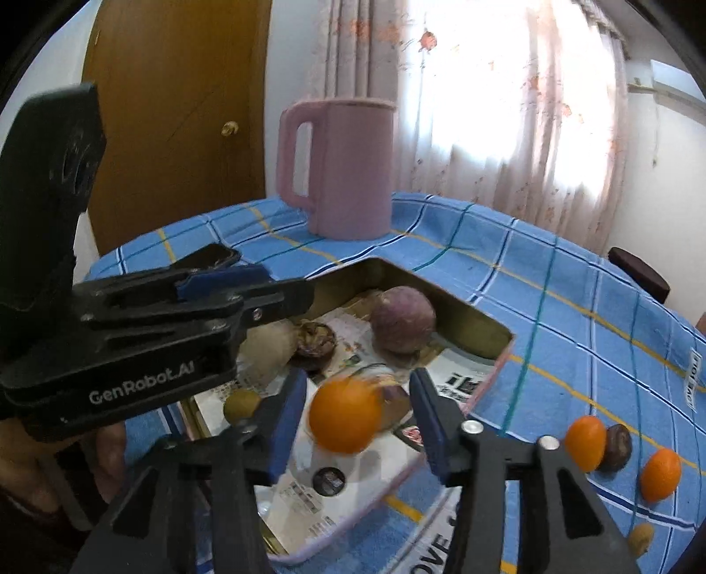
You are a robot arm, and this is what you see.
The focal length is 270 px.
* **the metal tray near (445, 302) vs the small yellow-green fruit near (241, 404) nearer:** The small yellow-green fruit
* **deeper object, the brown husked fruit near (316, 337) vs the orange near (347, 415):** The brown husked fruit
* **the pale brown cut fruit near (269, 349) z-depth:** 16.3 cm
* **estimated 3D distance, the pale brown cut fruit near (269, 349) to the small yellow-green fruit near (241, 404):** 4.0 cm
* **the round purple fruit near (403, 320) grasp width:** 4.8 cm
